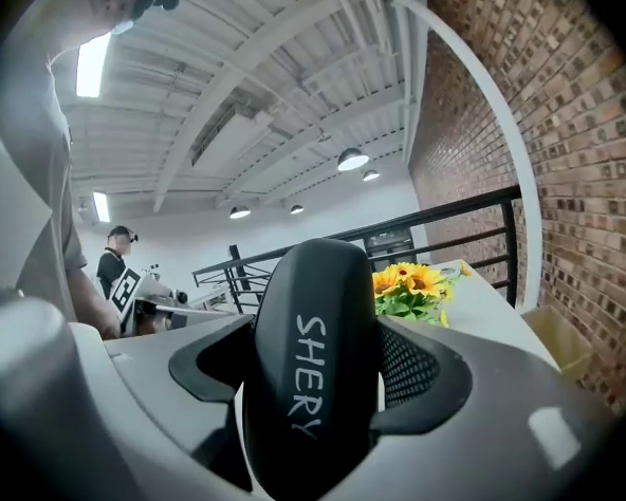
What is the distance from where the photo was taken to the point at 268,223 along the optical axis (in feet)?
16.09

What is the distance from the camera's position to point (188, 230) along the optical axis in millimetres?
3127

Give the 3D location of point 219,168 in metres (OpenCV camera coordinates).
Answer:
(-1.620, -1.382, 2.331)

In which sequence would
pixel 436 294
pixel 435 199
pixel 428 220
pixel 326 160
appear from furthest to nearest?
pixel 326 160 → pixel 435 199 → pixel 428 220 → pixel 436 294

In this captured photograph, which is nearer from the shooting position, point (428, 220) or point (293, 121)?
point (428, 220)

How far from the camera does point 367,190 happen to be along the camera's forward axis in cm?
452.7

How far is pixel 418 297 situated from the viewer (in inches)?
9.18

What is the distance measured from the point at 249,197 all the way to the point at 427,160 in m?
4.46

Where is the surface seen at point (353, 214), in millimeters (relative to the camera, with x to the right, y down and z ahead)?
(1281, -1137, 4868)

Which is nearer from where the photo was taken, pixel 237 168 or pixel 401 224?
pixel 401 224

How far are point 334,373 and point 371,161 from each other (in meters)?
5.28

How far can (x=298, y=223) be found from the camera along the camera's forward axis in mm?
5777

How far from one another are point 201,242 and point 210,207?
92.9cm

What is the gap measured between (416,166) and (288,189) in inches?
135.19

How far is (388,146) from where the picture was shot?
325.0 cm

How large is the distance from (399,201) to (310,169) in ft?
8.92

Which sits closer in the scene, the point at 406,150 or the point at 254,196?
the point at 406,150

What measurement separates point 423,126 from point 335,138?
1.71 meters

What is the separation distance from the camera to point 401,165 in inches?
155.02

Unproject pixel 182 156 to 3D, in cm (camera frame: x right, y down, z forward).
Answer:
(-173.1, -119.2, 156.3)

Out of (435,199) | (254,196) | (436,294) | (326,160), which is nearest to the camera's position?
(436,294)

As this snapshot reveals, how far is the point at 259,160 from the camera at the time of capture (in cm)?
288.1

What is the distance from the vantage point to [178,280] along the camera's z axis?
9.319 ft
